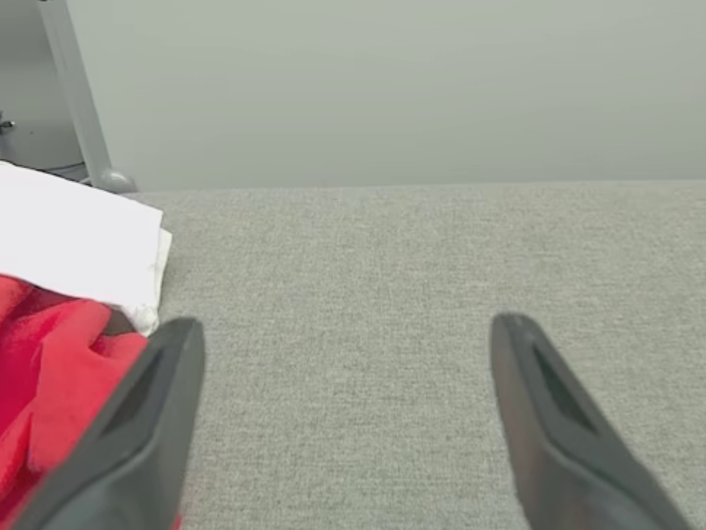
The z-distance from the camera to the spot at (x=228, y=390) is 0.289 meters.
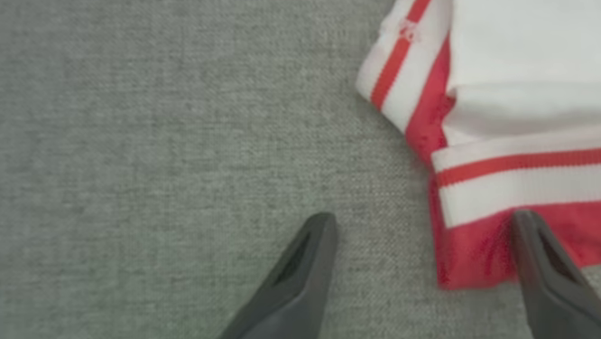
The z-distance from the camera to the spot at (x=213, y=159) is 0.104 meters.
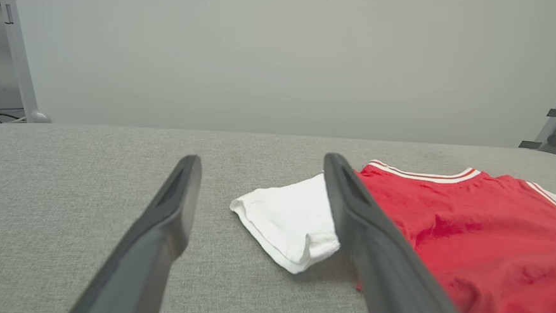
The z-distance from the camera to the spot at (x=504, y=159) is 0.488 meters.
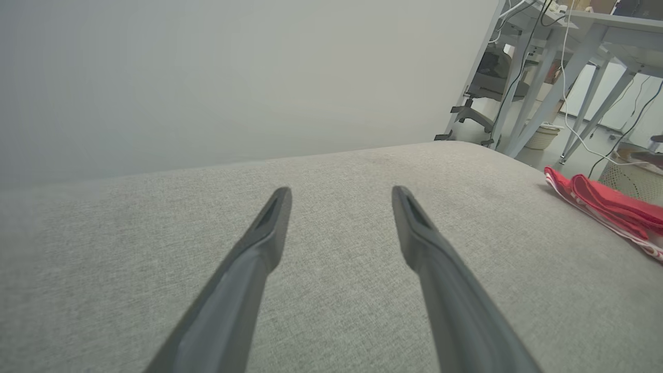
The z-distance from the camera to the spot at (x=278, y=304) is 0.143 meters.
